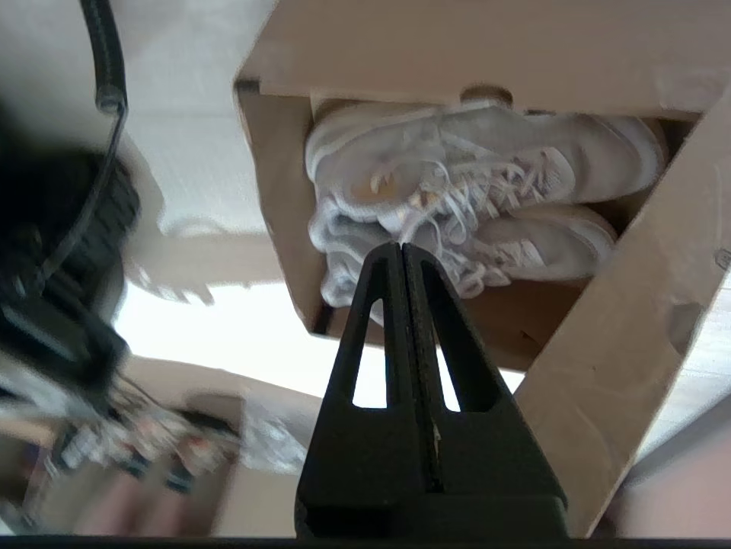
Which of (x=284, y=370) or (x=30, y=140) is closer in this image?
(x=30, y=140)

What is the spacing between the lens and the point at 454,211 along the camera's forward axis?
1.172 feet

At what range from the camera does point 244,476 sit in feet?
3.962

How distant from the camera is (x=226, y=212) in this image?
0.579 metres

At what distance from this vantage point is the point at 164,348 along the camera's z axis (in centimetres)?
90.1

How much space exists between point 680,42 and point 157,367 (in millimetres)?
978

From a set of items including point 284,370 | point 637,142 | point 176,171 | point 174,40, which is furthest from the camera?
point 284,370

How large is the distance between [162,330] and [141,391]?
356 millimetres

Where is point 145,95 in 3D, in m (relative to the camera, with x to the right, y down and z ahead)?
(-0.212, -0.172, 0.472)

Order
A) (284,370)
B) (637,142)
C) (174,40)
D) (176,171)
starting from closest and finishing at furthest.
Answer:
(637,142) → (174,40) → (176,171) → (284,370)

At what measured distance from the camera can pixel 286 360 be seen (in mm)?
840

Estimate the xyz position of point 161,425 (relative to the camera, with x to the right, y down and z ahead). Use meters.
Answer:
(-0.483, 0.356, 1.154)

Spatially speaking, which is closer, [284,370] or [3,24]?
[3,24]

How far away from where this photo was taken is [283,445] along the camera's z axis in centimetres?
116.0

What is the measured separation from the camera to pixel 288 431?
1.116 m

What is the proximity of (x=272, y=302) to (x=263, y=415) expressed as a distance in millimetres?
460

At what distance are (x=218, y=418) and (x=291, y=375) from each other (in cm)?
37.0

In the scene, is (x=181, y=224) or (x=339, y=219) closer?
(x=339, y=219)

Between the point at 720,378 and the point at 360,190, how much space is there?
0.573 metres

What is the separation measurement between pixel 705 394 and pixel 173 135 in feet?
2.426

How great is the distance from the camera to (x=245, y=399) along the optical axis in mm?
1020

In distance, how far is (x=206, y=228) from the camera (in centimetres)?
60.7

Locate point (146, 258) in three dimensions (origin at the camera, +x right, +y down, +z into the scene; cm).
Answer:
(-30.4, -2.3, 67.8)
